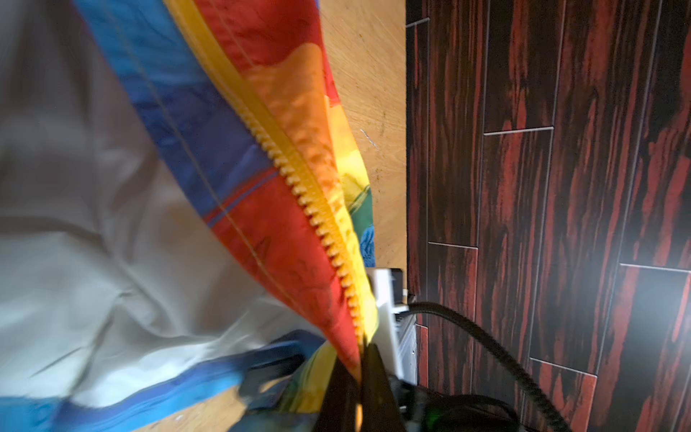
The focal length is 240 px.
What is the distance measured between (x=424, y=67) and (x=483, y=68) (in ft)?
0.378

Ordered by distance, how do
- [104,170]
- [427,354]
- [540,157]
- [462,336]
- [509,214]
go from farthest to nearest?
[427,354] > [462,336] > [509,214] > [540,157] > [104,170]

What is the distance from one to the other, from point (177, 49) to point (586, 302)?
2.171ft

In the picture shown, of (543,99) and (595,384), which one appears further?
(595,384)

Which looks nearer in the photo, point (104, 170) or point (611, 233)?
point (104, 170)

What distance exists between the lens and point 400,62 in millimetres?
455

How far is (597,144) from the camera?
40.9 centimetres

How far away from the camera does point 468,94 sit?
1.595ft

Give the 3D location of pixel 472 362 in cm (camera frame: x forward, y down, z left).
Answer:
(60.3, 33.2, -28.9)

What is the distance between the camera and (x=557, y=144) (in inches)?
17.09

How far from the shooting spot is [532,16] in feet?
1.372

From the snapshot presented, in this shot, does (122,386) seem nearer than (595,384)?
Yes

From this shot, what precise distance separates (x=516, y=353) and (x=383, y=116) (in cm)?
55.9

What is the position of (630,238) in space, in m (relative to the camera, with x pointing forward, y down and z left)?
(0.410, 0.029, -0.468)

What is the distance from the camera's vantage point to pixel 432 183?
21.89 inches

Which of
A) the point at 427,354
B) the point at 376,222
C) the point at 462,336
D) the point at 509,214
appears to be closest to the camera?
the point at 376,222

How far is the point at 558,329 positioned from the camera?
1.614 feet

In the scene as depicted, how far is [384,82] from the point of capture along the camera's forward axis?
0.400 metres

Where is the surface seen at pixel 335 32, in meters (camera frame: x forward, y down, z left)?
(0.279, -0.202, 0.023)

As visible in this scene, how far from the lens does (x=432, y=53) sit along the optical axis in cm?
50.3

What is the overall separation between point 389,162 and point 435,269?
292 millimetres

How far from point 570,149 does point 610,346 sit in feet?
1.172

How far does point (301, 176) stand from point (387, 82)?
1.317 feet
